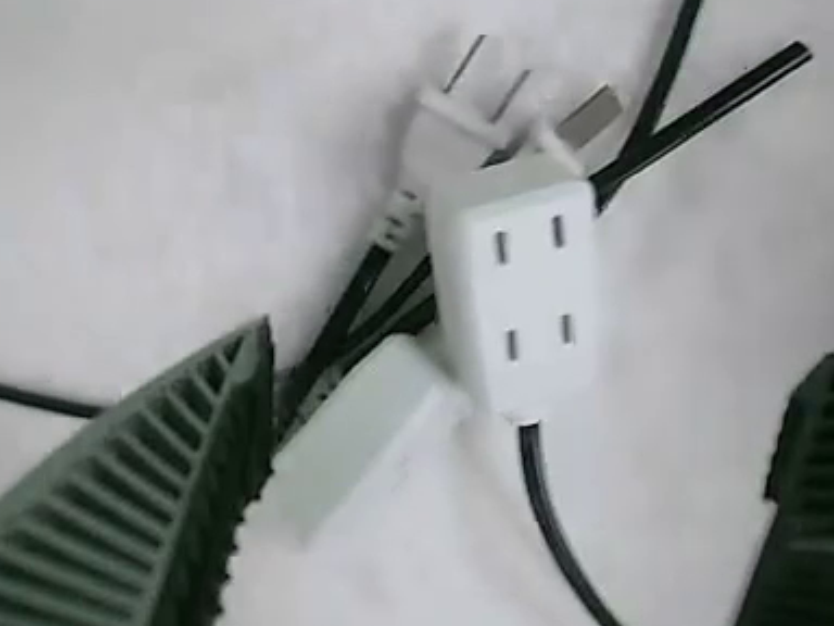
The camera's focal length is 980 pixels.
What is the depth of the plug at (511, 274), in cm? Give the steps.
Physical span: about 5.5 cm
Edges: (508, 163), (517, 423)
Apparent span = sqrt((517 - 508)^2 + (423 - 163)^2) = 260 px
Depth = focal length * physical span / apparent span = 980 * 5.5 / 260 = 20.7 cm
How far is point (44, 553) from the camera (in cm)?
8.8
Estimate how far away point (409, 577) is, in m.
0.245
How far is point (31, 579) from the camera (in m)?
0.086
